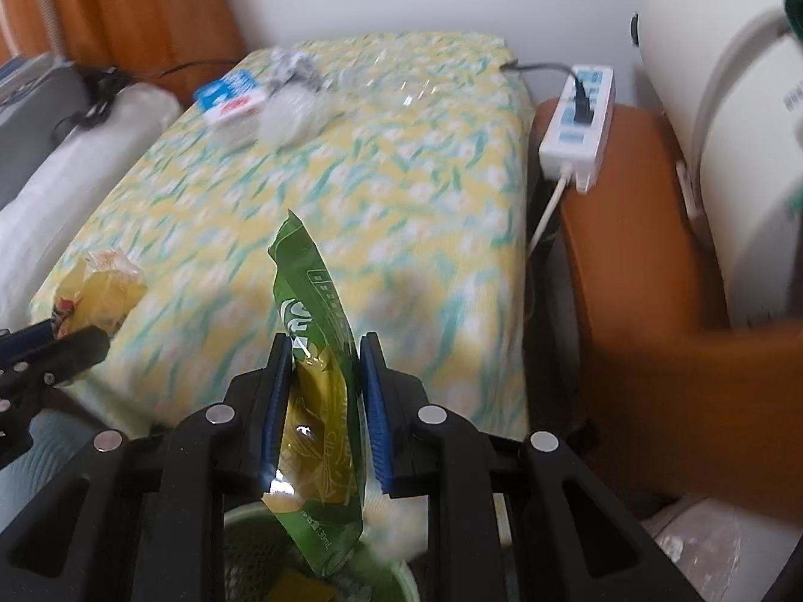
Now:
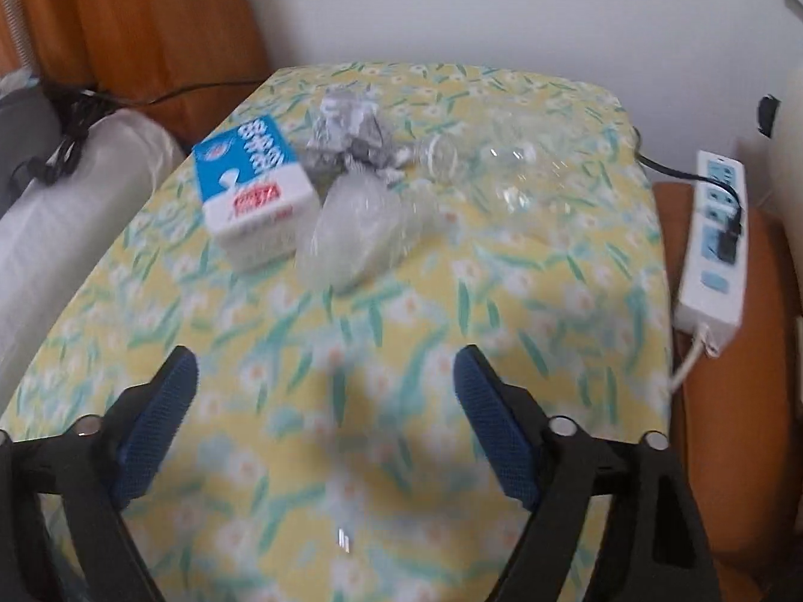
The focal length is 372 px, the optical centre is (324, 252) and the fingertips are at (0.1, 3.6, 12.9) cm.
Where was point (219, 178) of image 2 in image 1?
[213, 101]
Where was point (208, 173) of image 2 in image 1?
[206, 101]
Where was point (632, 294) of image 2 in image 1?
[474, 134]
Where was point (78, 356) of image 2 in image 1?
[114, 221]
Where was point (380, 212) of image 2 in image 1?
[302, 99]
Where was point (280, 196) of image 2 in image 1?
[249, 102]
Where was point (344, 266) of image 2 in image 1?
[284, 132]
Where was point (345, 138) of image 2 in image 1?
[288, 72]
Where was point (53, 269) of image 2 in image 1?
[93, 182]
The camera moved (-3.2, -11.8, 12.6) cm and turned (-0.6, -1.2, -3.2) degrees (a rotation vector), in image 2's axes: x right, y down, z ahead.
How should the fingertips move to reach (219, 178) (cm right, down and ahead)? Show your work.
Same point in image 1: (213, 101)
Lens distortion: too large to triangulate
Estimated depth ≈ 22.2 cm
Right of the camera ≈ -6.6 cm
Down from the camera ≈ -4.6 cm
From the fingertips = (right, down, depth) − fingertips = (-6.6, -4.6, 22.2) − (0.1, 3.6, 12.9) = (-6.7, -8.2, 9.3) cm
Is that point where the fingertips would close? no
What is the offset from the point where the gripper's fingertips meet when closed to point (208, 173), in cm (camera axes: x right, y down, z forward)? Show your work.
Same point in image 1: (206, 101)
Lens distortion: too large to triangulate
Estimated depth ≈ 22.9 cm
Right of the camera ≈ -7.6 cm
Down from the camera ≈ -5.1 cm
From the fingertips = (right, down, depth) − fingertips = (-7.6, -5.1, 22.9) − (0.1, 3.6, 12.9) = (-7.7, -8.7, 10.0) cm
Is that point where the fingertips would close? no
